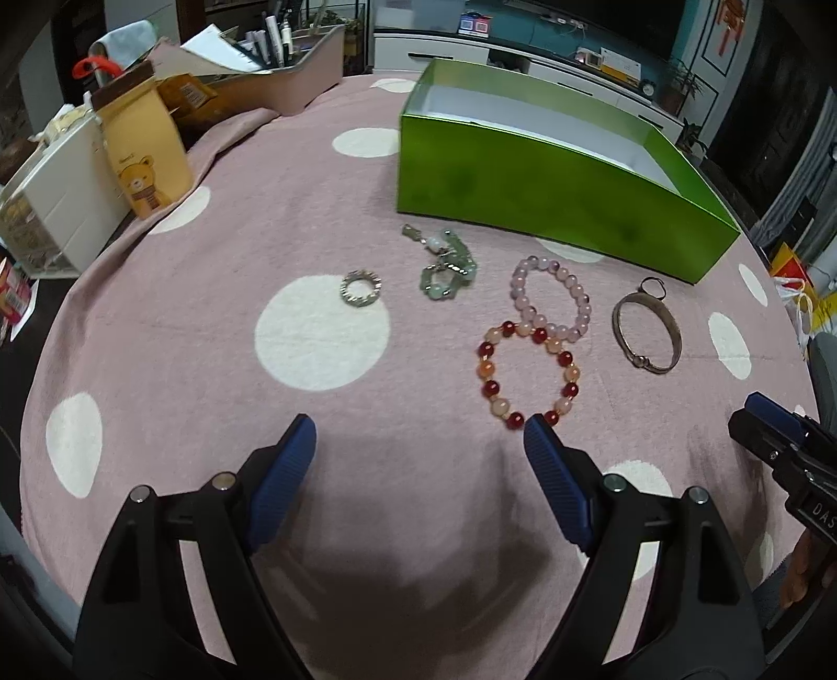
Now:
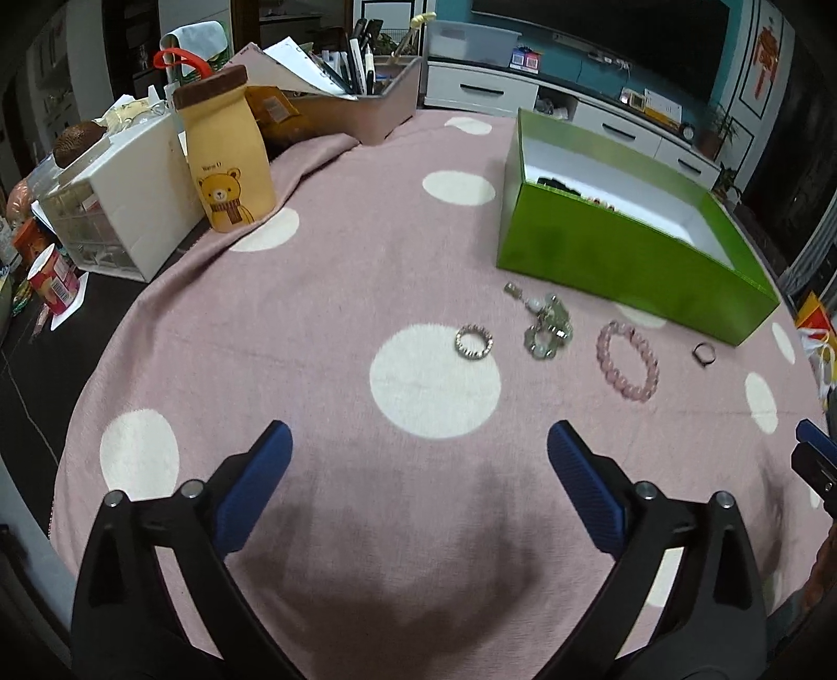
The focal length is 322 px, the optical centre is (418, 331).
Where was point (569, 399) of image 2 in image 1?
[474, 341]
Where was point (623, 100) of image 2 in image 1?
[578, 59]
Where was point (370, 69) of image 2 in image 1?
[286, 42]
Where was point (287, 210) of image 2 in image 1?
[201, 187]
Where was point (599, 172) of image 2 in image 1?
[528, 114]
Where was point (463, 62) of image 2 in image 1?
[411, 31]
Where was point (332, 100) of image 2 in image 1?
[247, 78]
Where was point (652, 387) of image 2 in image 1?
[582, 326]
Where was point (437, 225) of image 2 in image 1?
[340, 179]
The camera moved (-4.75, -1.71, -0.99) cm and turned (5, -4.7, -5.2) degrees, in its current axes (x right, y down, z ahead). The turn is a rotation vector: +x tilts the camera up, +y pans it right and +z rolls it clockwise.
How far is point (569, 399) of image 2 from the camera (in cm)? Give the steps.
Same point in image 1: (474, 341)
Lens distortion: too large to triangulate
Depth ≈ 17.0 cm
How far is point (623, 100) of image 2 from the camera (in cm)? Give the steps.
Same point in image 1: (578, 59)
Lens distortion: too large to triangulate
Depth ≈ 131.6 cm
